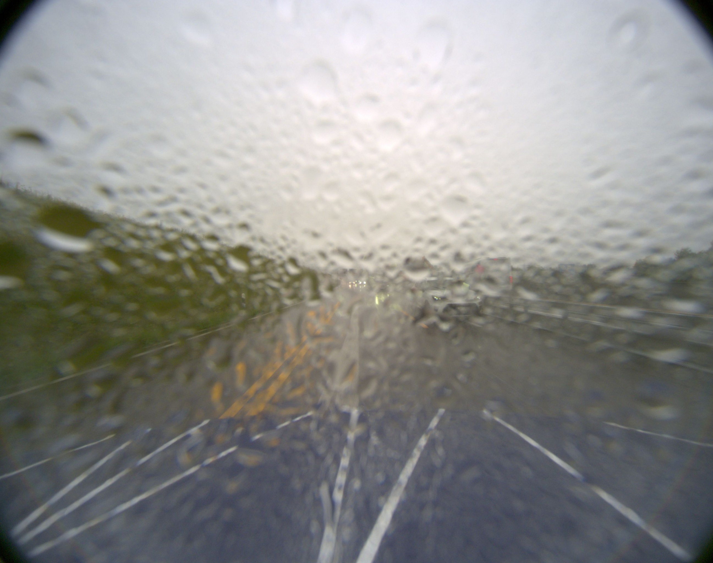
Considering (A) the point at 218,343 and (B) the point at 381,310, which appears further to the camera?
(B) the point at 381,310

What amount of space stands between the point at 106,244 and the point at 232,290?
7.29 metres

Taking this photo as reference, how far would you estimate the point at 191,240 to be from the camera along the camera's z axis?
990 inches

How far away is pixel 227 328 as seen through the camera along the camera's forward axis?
10.5 m

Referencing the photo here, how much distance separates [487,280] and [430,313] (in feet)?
32.2

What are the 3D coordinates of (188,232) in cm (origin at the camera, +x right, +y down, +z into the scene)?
(-1768, -537, 2618)

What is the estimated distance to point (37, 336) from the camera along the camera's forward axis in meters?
6.89

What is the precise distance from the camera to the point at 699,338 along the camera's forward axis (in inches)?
239

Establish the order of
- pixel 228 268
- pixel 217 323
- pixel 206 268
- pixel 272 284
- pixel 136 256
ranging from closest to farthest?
1. pixel 217 323
2. pixel 136 256
3. pixel 206 268
4. pixel 228 268
5. pixel 272 284

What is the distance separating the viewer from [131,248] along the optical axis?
15160 mm

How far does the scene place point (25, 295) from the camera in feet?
25.6

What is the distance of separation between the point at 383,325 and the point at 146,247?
17.4 m

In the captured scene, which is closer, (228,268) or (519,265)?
(519,265)

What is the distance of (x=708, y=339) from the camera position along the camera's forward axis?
5.95 meters

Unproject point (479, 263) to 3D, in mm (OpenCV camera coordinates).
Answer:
(9088, -1529, 18652)

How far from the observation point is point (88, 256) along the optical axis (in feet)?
37.9

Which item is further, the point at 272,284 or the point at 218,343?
the point at 272,284

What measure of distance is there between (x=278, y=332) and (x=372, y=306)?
792cm

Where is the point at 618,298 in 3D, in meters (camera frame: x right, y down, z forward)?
(13.43, 0.72, 12.90)

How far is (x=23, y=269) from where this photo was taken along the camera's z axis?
856 centimetres

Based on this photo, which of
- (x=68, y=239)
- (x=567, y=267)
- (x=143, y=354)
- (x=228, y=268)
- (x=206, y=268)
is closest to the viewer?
(x=143, y=354)

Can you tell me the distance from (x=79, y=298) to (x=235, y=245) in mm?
28906

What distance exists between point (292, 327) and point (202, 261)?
1631 cm
